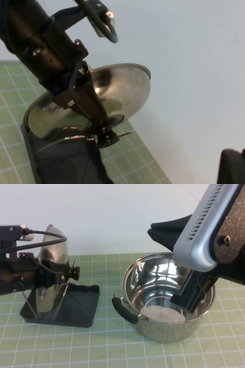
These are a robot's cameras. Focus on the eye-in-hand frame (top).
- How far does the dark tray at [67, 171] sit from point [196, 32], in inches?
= 14.8
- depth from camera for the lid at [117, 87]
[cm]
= 38.9
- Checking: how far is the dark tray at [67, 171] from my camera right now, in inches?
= 21.1
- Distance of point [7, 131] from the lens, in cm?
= 53.9
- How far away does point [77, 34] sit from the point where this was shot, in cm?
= 88.4
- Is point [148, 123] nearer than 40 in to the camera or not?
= yep
